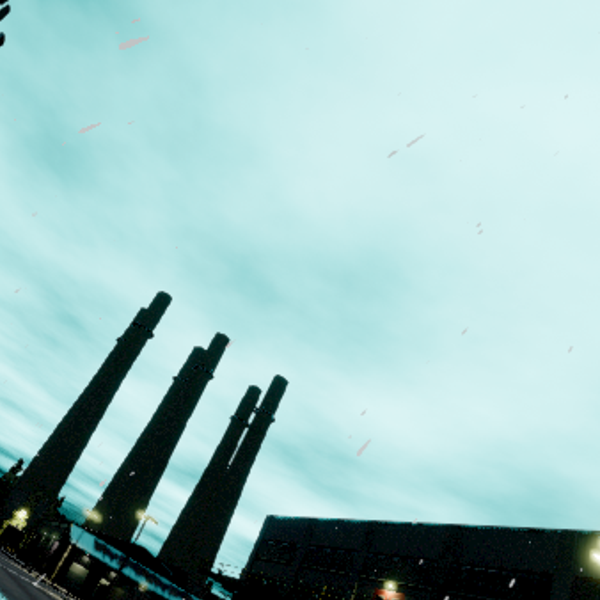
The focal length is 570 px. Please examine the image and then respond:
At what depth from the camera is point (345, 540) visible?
4620cm

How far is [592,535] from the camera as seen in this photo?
3140 cm

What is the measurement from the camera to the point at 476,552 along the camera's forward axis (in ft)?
118

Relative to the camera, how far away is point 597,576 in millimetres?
29935

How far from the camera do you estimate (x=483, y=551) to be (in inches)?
1408

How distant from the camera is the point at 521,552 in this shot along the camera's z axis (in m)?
33.8

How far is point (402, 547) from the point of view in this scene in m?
41.0

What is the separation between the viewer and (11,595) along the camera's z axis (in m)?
27.6

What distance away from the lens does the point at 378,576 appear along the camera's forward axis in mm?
41208
